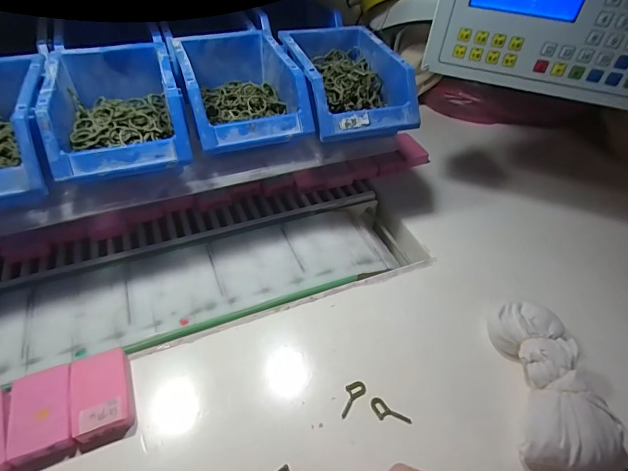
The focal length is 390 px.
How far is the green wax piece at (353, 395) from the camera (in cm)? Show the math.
Edge pixels: (365, 386), (341, 417)
Actual size ≈ 3.7 cm
Apparent size = √((365 - 341)² + (417 - 386)²) = 39 px
Depth = focal length · actual size / apparent size = 390 · 3.7 / 39 = 37.0 cm
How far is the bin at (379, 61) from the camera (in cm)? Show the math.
Edge pixels: (278, 33), (419, 125)
Actual size ≈ 20.7 cm
Apparent size = √((419 - 278)² + (125 - 33)²) = 168 px
Depth = focal length · actual size / apparent size = 390 · 20.7 / 168 = 48.1 cm
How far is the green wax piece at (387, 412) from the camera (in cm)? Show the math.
Edge pixels: (372, 398), (410, 424)
Actual size ≈ 4.2 cm
Apparent size = √((410 - 372)² + (424 - 398)²) = 46 px
Depth = focal length · actual size / apparent size = 390 · 4.2 / 46 = 35.6 cm
